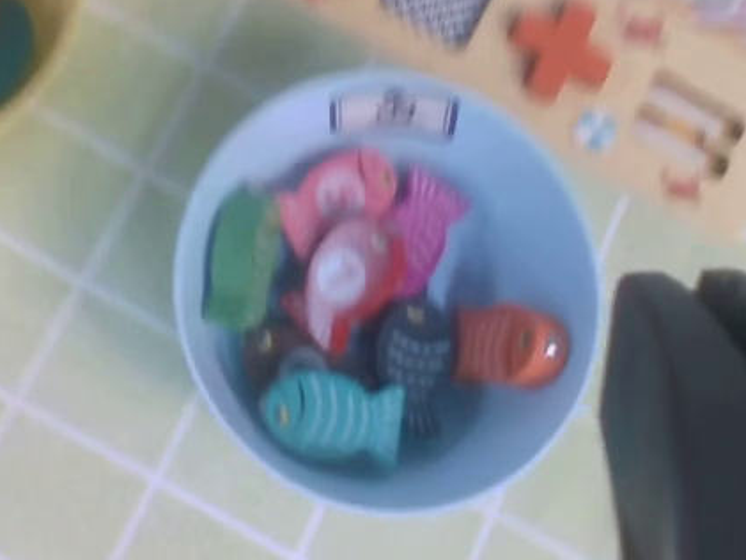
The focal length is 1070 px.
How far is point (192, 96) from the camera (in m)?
0.349
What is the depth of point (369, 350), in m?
0.327
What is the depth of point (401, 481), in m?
0.302
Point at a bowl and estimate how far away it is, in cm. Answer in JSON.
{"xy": [520, 248], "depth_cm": 32.9}
